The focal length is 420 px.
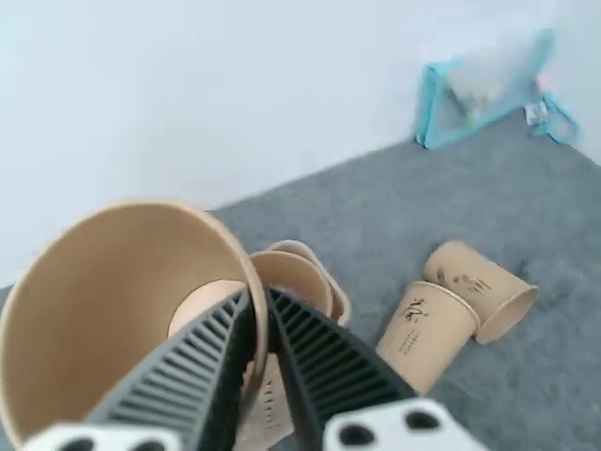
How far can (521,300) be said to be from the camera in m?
0.411

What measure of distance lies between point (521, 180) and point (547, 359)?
255 mm

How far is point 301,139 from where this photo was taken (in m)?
0.557

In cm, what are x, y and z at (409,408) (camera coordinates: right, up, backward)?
(2.0, -3.2, -7.6)

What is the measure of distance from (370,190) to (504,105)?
32.8 cm

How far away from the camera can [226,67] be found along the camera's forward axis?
17.28 inches

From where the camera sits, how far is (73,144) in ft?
1.357

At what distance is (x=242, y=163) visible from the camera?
0.535m

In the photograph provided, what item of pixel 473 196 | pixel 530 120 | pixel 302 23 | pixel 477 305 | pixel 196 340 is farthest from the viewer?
pixel 530 120

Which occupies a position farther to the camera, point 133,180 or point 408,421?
point 133,180

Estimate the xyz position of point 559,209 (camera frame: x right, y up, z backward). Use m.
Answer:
(0.328, 0.022, -0.537)

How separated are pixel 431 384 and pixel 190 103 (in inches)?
13.98

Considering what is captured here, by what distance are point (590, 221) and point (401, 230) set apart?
24.2 centimetres

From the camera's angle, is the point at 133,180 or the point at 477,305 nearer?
the point at 477,305

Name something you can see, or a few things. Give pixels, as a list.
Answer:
- paper cup (123,309)

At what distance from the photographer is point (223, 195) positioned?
554mm

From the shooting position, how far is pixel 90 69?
0.375 m

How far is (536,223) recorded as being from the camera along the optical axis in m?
0.520
